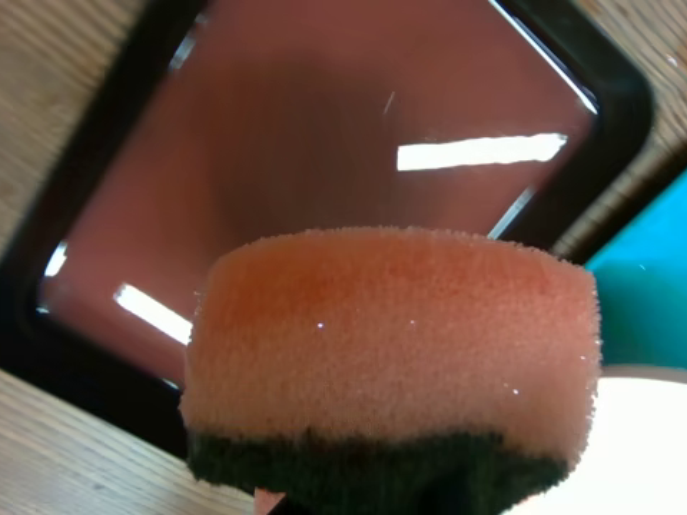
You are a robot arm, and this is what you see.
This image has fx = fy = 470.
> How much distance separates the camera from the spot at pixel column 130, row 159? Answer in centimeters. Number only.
22.5
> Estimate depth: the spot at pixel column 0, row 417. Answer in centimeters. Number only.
28.3
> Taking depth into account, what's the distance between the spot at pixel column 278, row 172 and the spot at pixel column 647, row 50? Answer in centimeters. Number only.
18.5
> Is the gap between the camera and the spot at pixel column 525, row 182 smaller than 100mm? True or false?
False.
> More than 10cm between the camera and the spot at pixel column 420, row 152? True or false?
True.
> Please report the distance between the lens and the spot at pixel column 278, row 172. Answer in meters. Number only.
0.227
